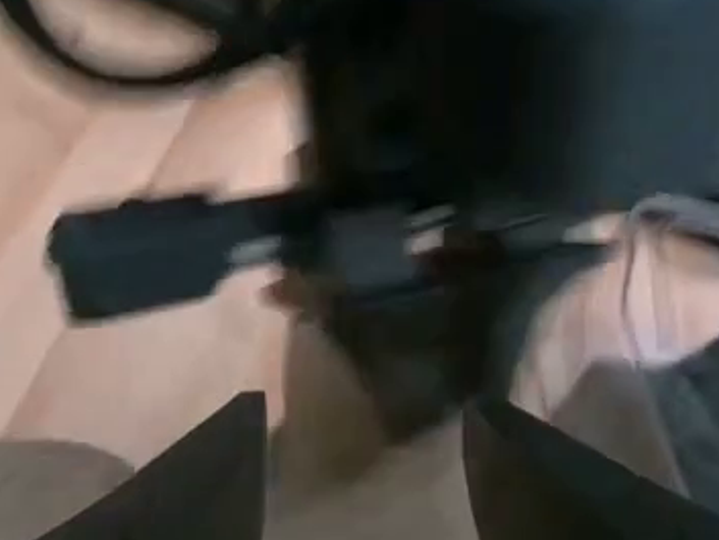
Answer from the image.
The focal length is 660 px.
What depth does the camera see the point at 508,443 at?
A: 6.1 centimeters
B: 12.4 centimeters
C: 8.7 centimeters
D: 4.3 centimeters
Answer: C: 8.7 centimeters
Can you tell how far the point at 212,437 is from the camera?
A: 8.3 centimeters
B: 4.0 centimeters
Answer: A: 8.3 centimeters
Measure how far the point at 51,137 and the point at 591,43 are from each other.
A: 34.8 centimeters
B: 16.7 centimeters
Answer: A: 34.8 centimeters
